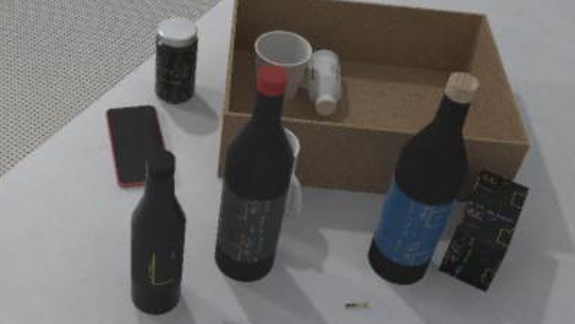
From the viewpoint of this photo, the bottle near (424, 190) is 35 inches away.
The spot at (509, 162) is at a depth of 42 inches.
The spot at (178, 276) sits 35 inches from the camera.
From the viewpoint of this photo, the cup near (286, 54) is 48 inches away.
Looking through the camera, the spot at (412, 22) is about 49 inches away.
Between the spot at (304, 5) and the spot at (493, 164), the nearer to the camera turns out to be the spot at (493, 164).
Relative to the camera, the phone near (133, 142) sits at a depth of 43 inches.
